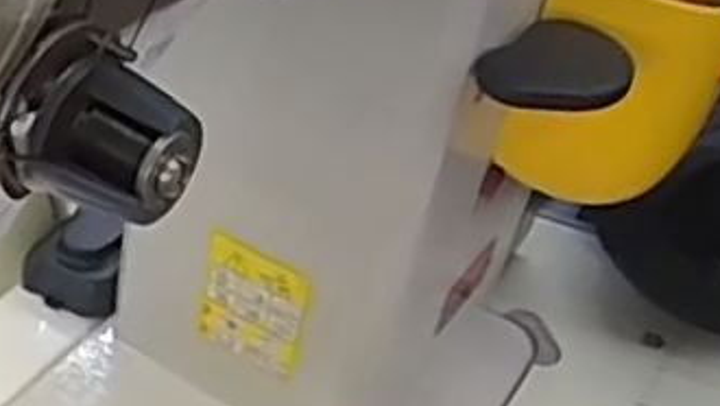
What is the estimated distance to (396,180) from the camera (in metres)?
0.519

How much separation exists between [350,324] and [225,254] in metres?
0.089

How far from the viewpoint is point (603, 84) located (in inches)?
16.60

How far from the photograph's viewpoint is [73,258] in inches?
22.70

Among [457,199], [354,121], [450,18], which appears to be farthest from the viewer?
[457,199]

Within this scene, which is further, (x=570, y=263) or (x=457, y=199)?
(x=570, y=263)

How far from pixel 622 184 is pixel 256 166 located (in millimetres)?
151

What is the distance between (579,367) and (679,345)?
0.188 ft

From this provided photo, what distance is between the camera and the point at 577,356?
61.9 centimetres

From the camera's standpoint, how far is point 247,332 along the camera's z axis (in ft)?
1.709

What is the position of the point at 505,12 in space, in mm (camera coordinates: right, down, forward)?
(52, -68, 454)

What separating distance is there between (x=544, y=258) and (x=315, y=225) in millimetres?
188

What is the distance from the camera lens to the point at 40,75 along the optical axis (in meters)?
0.183

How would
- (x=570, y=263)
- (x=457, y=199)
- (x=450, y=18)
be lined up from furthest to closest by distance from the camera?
(x=570, y=263)
(x=457, y=199)
(x=450, y=18)

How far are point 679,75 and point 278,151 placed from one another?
15.8 centimetres

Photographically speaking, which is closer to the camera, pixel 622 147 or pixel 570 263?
pixel 622 147

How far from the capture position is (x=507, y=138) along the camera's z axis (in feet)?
1.618

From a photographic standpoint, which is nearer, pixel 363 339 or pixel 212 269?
pixel 212 269

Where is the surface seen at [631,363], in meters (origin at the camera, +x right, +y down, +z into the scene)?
(0.132, 0.078, 0.615)

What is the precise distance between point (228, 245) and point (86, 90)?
323 millimetres

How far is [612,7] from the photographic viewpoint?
45.2 cm

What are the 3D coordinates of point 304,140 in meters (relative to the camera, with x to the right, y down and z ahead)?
(-0.023, -0.025, 0.501)

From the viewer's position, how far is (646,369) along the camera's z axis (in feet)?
2.008
